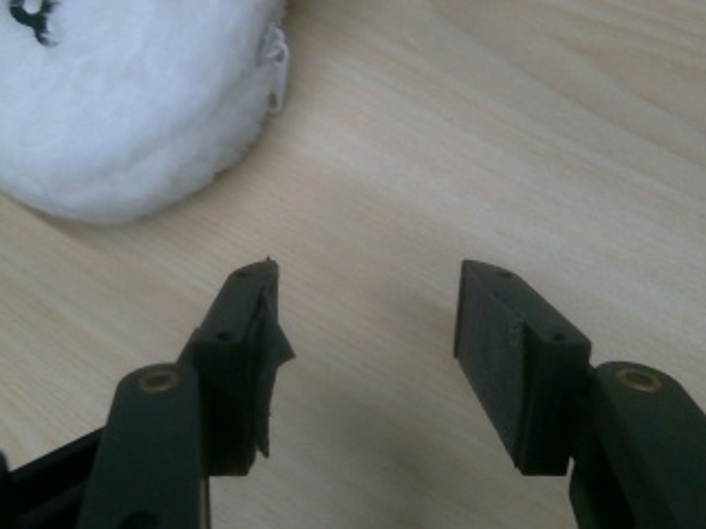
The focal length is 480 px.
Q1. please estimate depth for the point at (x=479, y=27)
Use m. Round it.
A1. 0.14

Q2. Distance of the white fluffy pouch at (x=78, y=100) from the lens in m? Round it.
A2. 0.12

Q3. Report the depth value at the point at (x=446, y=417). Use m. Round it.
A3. 0.13

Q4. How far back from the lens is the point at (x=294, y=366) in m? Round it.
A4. 0.14

